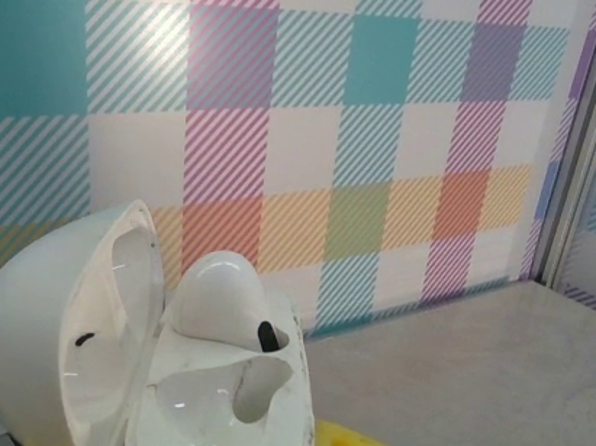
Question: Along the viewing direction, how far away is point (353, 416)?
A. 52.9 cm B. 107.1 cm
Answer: A

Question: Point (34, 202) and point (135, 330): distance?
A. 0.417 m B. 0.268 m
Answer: A

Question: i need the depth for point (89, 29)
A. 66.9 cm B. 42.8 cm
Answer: B

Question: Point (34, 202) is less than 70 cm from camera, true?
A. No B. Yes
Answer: B

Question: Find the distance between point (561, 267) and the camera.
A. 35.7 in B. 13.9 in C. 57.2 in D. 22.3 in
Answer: A

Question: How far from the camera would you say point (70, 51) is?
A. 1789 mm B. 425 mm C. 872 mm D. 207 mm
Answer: B

